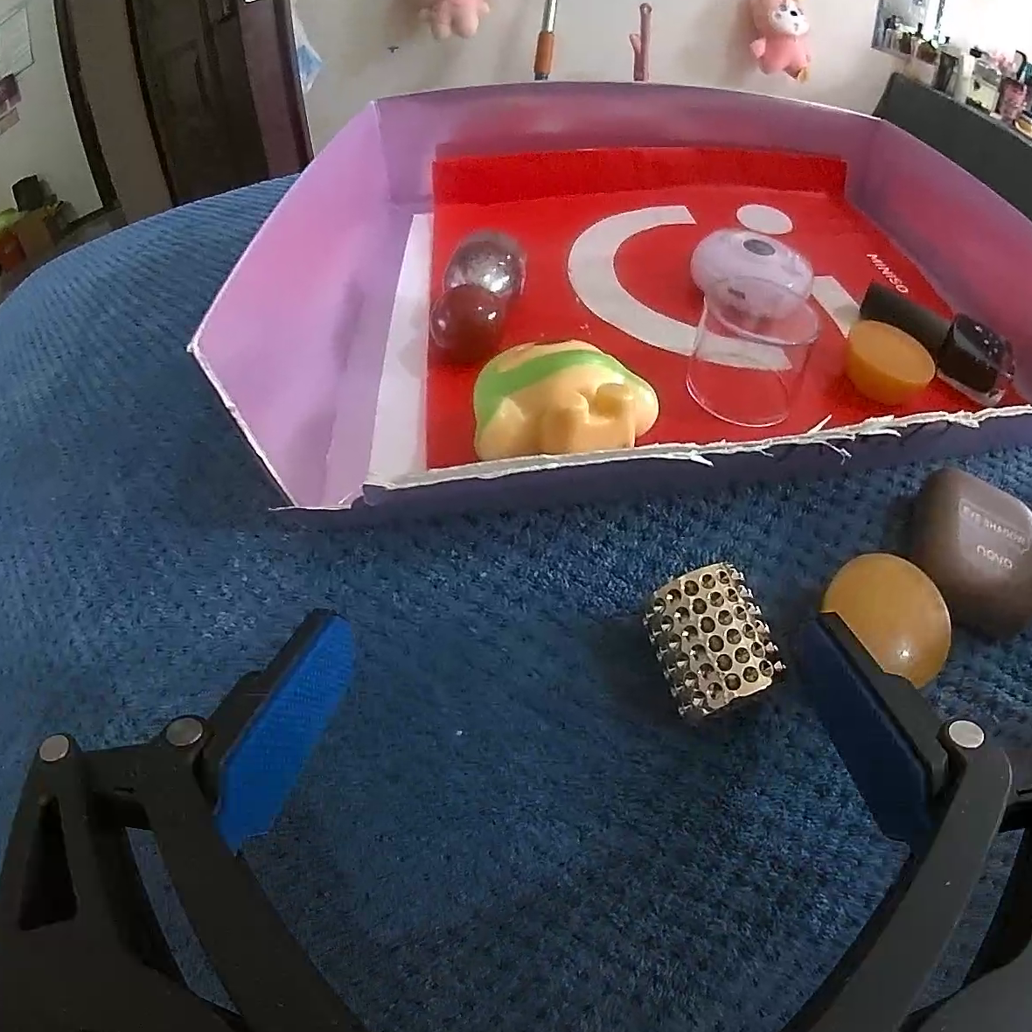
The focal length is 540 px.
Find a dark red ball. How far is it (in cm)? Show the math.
Pixel: (470, 323)
Endpoints: (458, 362), (474, 284)
Span in the image = √((474 - 458)² + (362 - 284)²) = 80 px
Real span ≈ 2.7 cm
Distance from the camera = focal length × real span / span in the image = 540 × 2.7 / 80 = 18.2 cm
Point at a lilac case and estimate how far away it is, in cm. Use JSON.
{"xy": [746, 273], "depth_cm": 19.4}
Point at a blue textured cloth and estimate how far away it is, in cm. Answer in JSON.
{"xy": [446, 779], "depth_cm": 10.2}
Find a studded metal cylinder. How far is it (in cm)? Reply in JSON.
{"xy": [711, 645], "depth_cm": 10.4}
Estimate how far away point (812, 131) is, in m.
0.261
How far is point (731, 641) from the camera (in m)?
0.104
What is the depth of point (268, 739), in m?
0.069
